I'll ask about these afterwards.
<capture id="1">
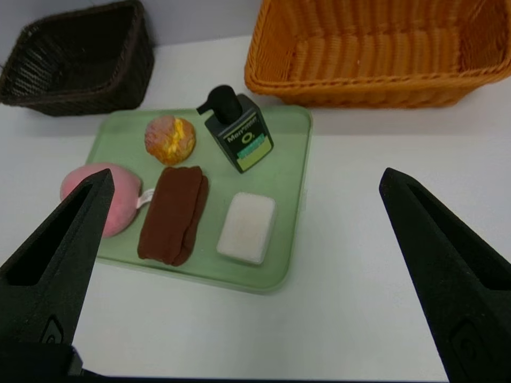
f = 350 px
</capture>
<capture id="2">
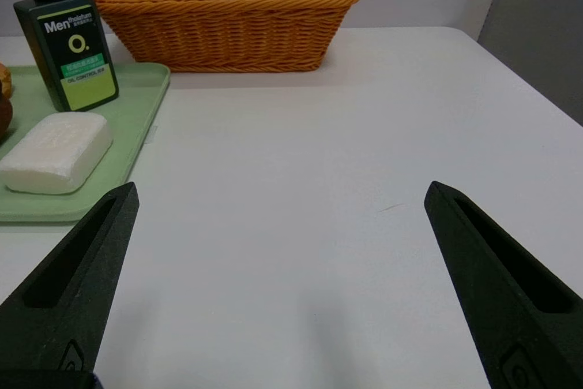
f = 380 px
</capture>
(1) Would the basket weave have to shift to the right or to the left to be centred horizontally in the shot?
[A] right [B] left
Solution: A
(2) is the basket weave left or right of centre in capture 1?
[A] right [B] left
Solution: A
